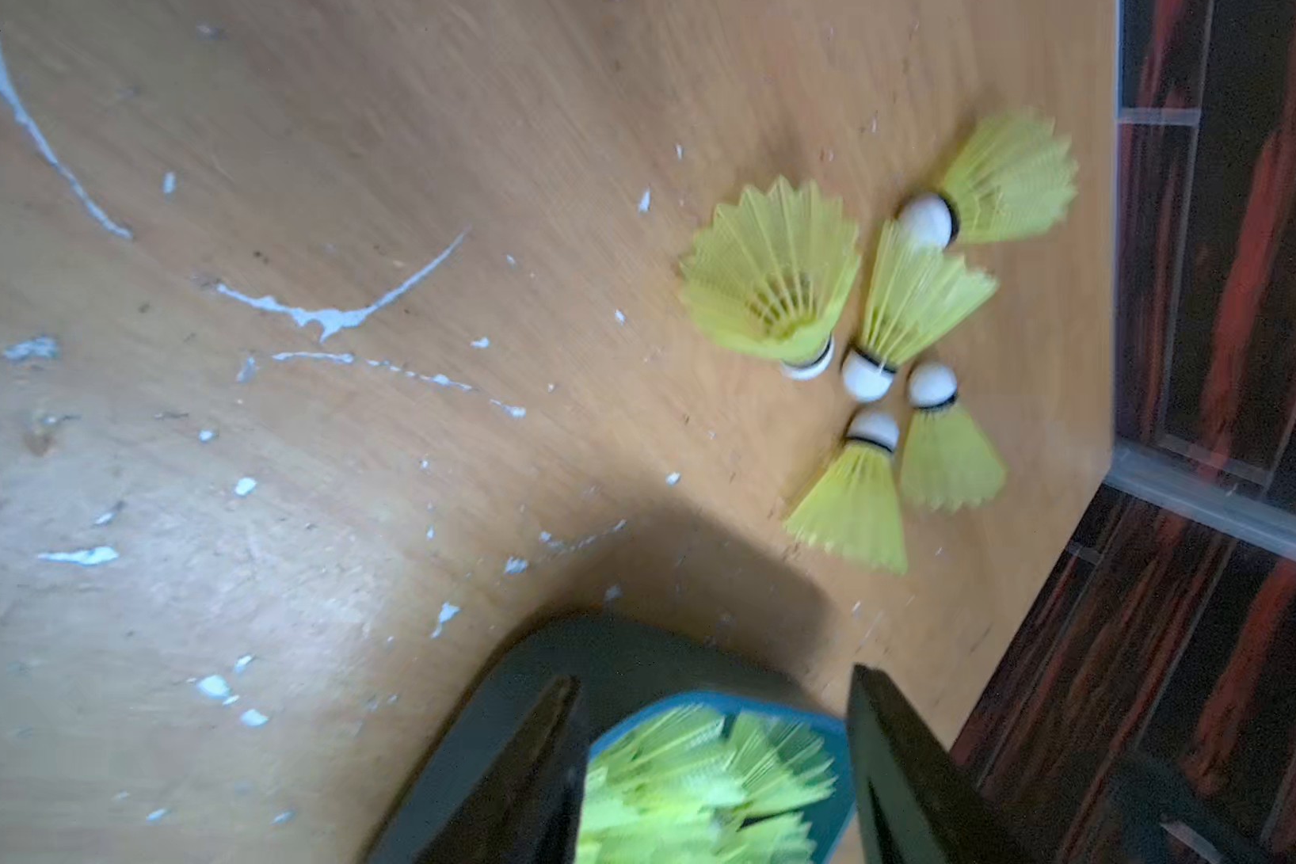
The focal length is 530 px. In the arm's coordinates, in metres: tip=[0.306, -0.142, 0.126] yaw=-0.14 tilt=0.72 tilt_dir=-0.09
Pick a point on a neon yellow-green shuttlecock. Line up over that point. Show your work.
Neon yellow-green shuttlecock: at (1004, 185)
Where the gripper would land: (469, 434)
Offset right in the picture: about 0.255 m
Offset up in the picture: about 0.060 m
Picture right, in the arm's axes = (cos(yaw), sin(yaw)) = (cos(-0.14), sin(-0.14)) = (0.990, -0.140)
Picture up, in the arm's axes = (-sin(yaw), cos(yaw)) = (0.140, 0.990)
Move = offset right * picture right + offset up * picture up = 0.255 * (0.990, -0.140) + 0.060 * (0.140, 0.990) = (0.261, 0.024) m
Goal = tip + move = (0.306, -0.142) + (0.261, 0.024) = (0.567, -0.118) m
Length of the move = sqrt(0.261^2 + 0.024^2) = 0.262 m
Already lined up (within 0.02 m)? 0.262 >= 0.02, so no
